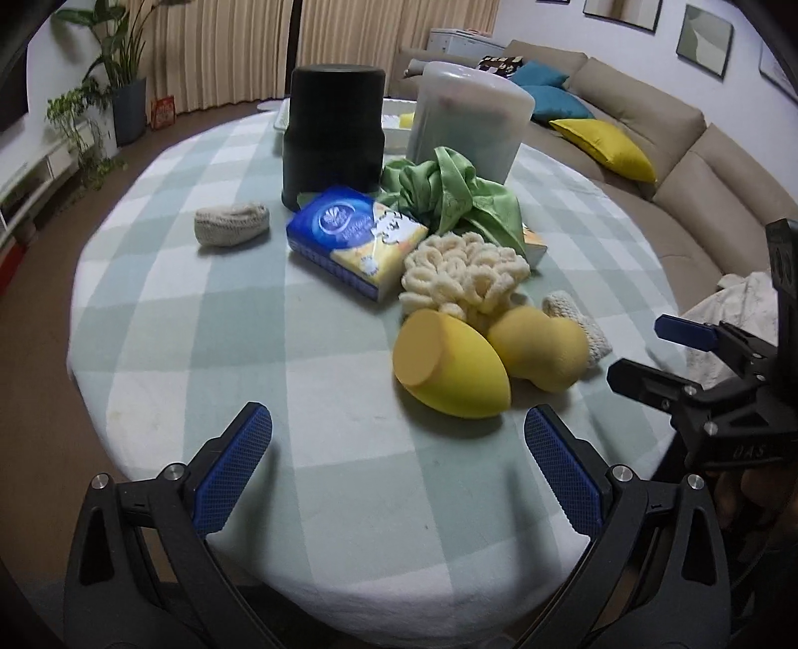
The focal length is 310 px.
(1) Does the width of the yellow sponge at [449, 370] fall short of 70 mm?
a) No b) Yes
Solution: b
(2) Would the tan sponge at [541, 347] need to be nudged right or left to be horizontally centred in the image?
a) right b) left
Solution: b
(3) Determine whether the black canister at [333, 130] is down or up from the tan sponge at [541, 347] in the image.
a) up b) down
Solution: a
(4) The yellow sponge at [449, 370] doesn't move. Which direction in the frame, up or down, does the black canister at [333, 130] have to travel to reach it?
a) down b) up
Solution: a
